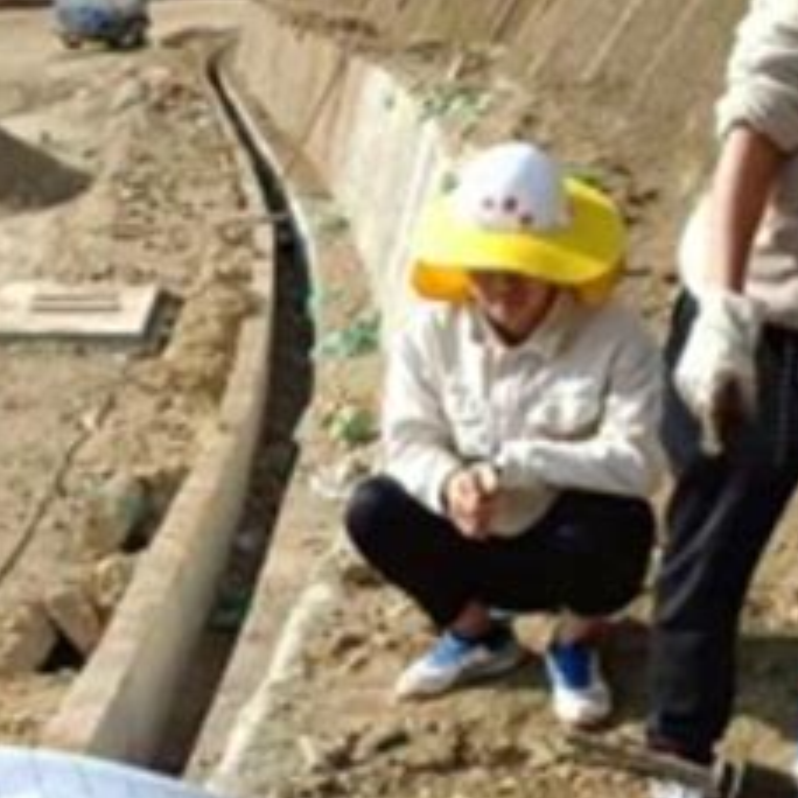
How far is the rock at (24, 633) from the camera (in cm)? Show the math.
Edge pixels: (30, 602), (30, 674)
Physical size ≈ 26.0 cm
Size in the image = 674 - 602 = 72 px
Focal length ≈ 2630 px
Distance from the camera = focal length · physical size / size in the image = 2630 · 26.0 / 72 = 949.7 cm
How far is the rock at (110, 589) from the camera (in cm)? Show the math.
Edge pixels: (128, 554), (100, 611)
Physical size ≈ 24.2 cm
Size in the image = √((128 - 100)² + (611 - 554)²) = 64 px
Distance from the camera = focal length · physical size / size in the image = 2630 · 24.2 / 64 = 994.5 cm
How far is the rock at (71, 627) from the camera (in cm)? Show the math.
Edge pixels: (56, 589), (89, 657)
Physical size ≈ 27.3 cm
Size in the image = √((89 - 56)² + (657 - 589)²) = 76 px
Distance from the camera = focal length · physical size / size in the image = 2630 · 27.3 / 76 = 944.7 cm
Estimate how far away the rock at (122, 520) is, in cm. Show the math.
Edge pixels: (117, 475), (117, 554)
Physical size ≈ 32.3 cm
Size in the image = 554 - 475 = 79 px
Distance from the camera = focal length · physical size / size in the image = 2630 · 32.3 / 79 = 1075.3 cm
